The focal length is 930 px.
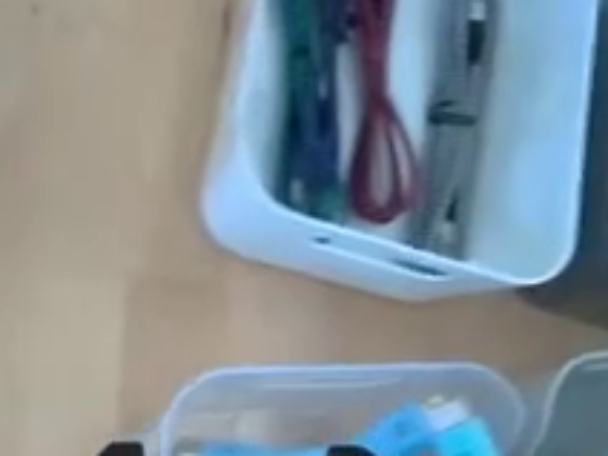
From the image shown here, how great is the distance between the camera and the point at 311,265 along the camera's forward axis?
39.7 cm

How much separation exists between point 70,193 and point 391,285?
14.1 cm

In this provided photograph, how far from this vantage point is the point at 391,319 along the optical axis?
0.433m

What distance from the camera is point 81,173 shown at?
1.302 feet

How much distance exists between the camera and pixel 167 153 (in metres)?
0.414

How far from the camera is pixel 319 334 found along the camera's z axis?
1.373 feet

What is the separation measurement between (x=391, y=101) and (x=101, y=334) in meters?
0.172

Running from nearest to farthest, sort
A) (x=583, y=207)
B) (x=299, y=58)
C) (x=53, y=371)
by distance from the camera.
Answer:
(x=53, y=371), (x=583, y=207), (x=299, y=58)

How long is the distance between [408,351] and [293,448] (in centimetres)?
7.6

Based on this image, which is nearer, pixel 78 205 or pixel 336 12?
pixel 78 205

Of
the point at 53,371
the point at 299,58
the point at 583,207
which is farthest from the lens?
the point at 299,58

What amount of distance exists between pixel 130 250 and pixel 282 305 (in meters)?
0.071

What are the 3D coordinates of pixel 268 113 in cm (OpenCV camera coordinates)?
(-1.8, -5.1, 43.6)

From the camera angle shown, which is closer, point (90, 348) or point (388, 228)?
point (90, 348)

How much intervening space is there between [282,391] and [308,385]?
11 millimetres

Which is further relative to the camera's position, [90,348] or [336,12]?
[336,12]

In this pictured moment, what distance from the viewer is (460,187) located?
44.5cm

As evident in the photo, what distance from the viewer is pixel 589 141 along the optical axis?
410mm

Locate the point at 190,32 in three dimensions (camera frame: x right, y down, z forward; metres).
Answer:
(-0.053, -0.088, 0.435)

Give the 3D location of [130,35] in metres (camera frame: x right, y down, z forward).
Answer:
(-0.079, -0.086, 0.423)

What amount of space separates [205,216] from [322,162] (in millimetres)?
62

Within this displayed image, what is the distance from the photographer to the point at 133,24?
42.5cm

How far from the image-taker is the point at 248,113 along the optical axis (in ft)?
1.415
